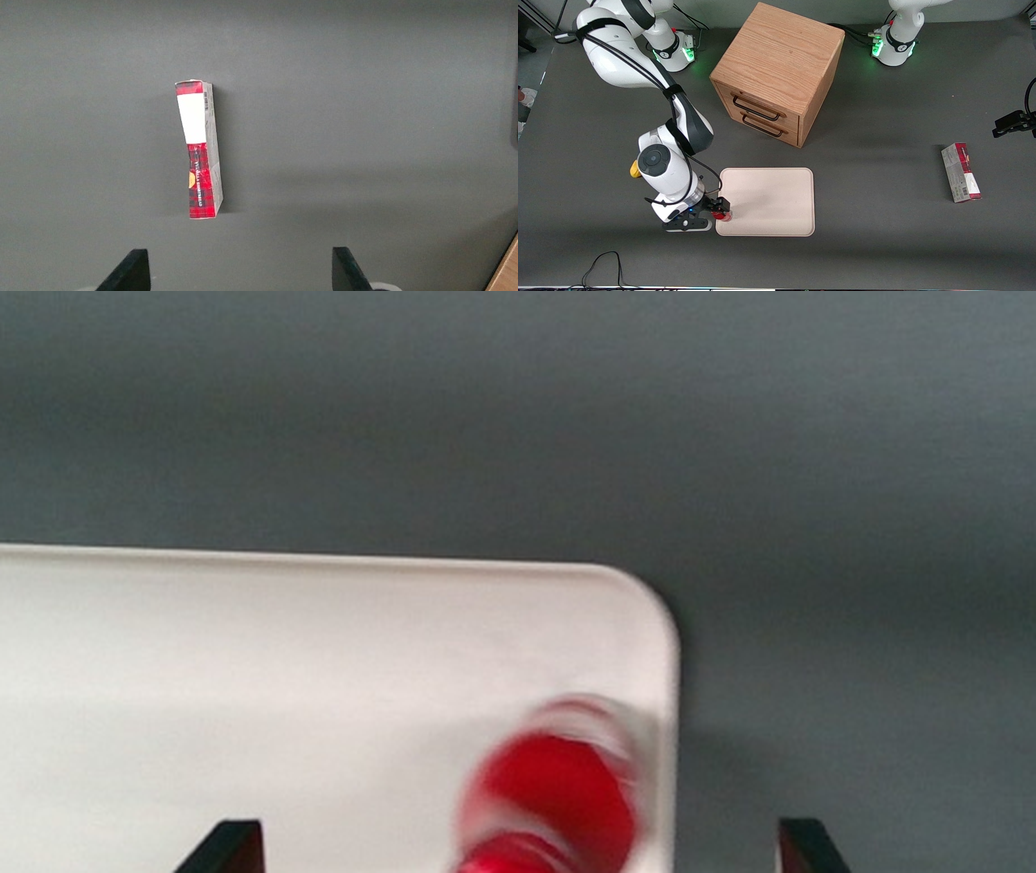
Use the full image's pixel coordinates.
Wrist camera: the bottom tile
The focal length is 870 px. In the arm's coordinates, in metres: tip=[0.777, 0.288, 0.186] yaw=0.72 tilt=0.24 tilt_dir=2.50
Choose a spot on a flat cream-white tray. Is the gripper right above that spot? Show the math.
Flat cream-white tray: at (106, 717)
Spot straight below the gripper: (557, 748)
Gap right in the picture ≈ -0.190 m
Gap up in the picture ≈ 0.005 m
Picture right, in the arm's axes = (cos(yaw), sin(yaw)) = (cos(0.72), sin(0.72)) = (0.752, 0.659)
Picture up, in the arm's axes = (-sin(yaw), cos(yaw)) = (-0.659, 0.752)
Move = gap right × picture right + gap up × picture up = -0.190 × (0.752, 0.659) + 0.005 × (-0.659, 0.752) = (-0.146, -0.121) m
Goal = tip + move = (0.777, 0.288) + (-0.146, -0.121) = (0.631, 0.167) m
Length of the move = √((-0.146)² + (-0.121)²) = 0.190 m
Lined up (within 0.02 m)? 0.190 ≥ 0.02, so no
